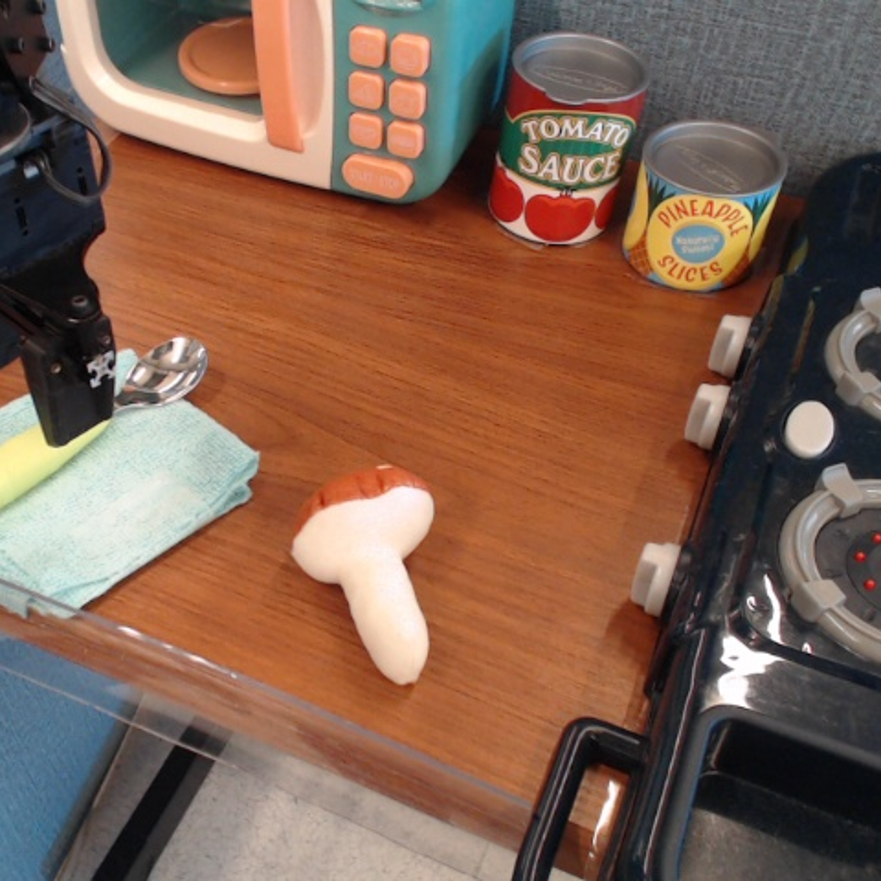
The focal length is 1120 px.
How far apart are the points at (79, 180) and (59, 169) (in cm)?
1.0
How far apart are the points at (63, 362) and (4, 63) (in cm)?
9.5
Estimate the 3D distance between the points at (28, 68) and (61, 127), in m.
0.02
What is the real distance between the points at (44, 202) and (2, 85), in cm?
4.1
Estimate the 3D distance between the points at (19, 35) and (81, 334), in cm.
9.0
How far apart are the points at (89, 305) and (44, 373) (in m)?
0.03
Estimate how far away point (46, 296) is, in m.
0.35
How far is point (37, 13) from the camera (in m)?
0.34
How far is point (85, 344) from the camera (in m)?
0.36
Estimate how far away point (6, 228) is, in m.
0.35
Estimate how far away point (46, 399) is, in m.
0.37
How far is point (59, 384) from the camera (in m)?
0.37
